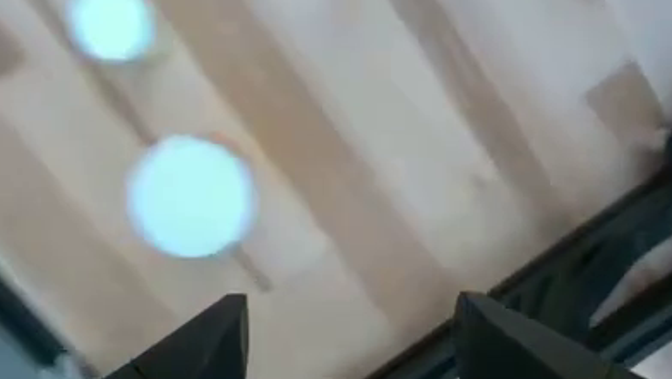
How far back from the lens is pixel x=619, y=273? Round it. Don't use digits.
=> Twenty-eight centimetres.
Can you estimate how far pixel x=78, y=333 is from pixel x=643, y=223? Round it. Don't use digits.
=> Twenty-nine centimetres.
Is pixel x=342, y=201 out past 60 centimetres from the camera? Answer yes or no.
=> No.
